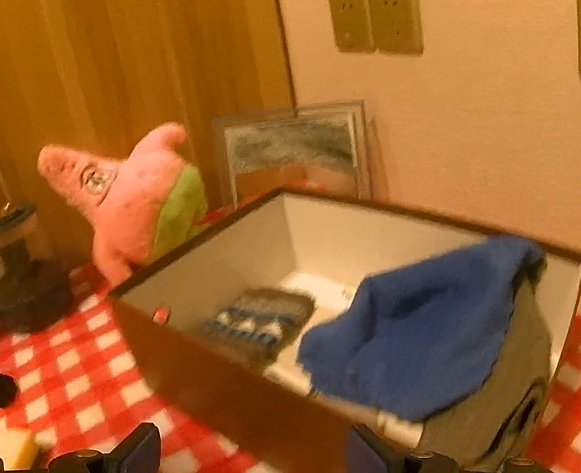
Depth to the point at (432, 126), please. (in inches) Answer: Roughly 22.0 inches.
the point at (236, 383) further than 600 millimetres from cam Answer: No
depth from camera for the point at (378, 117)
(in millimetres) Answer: I'd say 641 millimetres.
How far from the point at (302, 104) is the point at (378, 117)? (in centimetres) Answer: Close to 18.8 centimetres.
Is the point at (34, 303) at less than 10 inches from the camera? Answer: No
